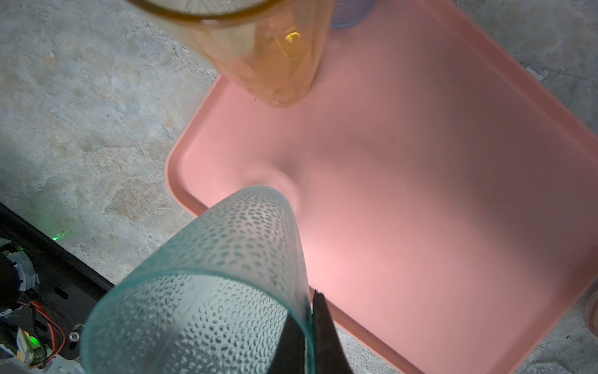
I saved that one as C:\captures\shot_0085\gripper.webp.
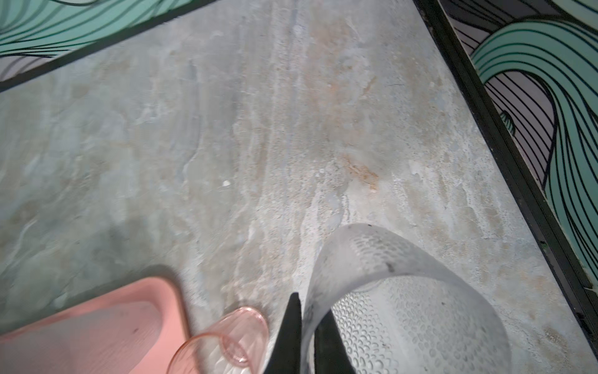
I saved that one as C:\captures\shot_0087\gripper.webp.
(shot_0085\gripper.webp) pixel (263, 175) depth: 19.9 cm
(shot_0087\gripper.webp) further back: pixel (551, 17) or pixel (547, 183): pixel (547, 183)
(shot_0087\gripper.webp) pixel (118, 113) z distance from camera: 30.0 cm
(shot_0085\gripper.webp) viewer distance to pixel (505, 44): 19.0 cm
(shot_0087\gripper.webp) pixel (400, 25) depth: 29.6 cm
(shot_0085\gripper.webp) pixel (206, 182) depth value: 20.0 cm
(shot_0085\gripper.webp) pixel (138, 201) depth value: 20.3 cm
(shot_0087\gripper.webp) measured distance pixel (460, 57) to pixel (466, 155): 13.6 cm
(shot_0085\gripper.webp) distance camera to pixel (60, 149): 19.7 cm
